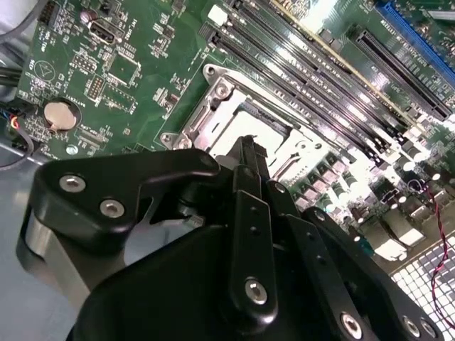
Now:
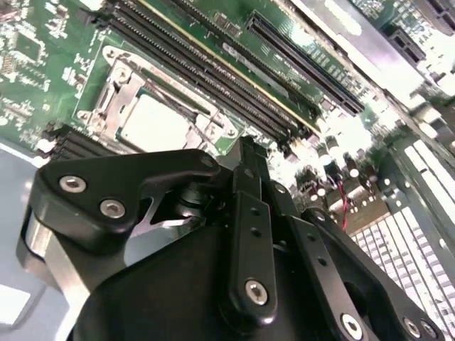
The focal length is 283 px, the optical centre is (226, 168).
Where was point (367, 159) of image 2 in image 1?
[442, 163]
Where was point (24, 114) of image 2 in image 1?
[100, 141]
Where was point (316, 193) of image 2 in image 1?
[396, 201]
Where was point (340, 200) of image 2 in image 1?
[423, 206]
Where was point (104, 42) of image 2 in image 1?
[206, 60]
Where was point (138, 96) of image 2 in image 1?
[235, 113]
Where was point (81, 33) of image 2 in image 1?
[183, 52]
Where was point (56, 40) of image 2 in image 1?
[156, 60]
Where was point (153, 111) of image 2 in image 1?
[247, 128]
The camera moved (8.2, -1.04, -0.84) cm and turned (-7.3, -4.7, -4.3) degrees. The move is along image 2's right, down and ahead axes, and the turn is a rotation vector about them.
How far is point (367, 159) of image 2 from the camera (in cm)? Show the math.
In image 1: (442, 163)
Lens distortion: small
With the camera's turn undone = (442, 163) rotated by (7.3, 4.7, 4.3) degrees = (484, 144)
Parallax in x = 484 - 367 = 117 px
Pixels from centre = 484 - 226 = 258 px
Depth = (focal length · move right - pixels from centre · move ahead) / parallax = (283 · 8.2 - 258 · (-0.84)) / 117 = (2320.6 - (-216.72)) / 117 = 2537.32 / 117 = 21.7 cm
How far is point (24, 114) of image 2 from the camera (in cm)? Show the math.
In image 1: (100, 141)
Lens distortion: small
With the camera's turn undone = (100, 141) rotated by (7.3, 4.7, 4.3) degrees = (128, 97)
Parallax in x = 128 - 24 = 104 px
Pixels from centre = 128 - 226 = -98 px
Depth = (focal length · move right - pixels from centre · move ahead) / parallax = (283 · 8.2 - (-98) · (-0.84)) / 104 = (2320.6 - 82.32) / 104 = 2238.28 / 104 = 21.5 cm
